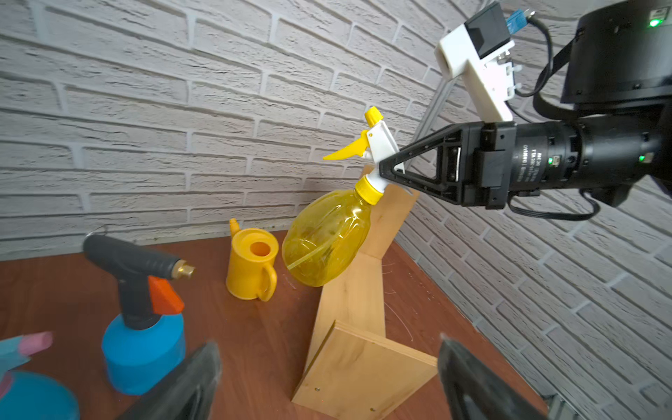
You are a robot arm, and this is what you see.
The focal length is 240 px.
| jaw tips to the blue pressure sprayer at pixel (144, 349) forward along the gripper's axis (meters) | 0.138 |
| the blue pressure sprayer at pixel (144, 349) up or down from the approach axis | down |
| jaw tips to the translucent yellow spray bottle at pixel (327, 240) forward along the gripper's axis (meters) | 0.165 |
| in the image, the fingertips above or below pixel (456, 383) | above |
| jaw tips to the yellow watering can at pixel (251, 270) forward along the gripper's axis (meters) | 0.315 |
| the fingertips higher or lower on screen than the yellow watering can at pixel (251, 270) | lower |
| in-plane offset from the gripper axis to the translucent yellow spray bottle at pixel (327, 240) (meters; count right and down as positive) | [-0.004, 0.055] |
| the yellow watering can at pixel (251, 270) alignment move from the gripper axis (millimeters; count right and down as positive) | [-160, 215] |
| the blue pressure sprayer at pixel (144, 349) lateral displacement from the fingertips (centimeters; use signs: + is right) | -24.3 |
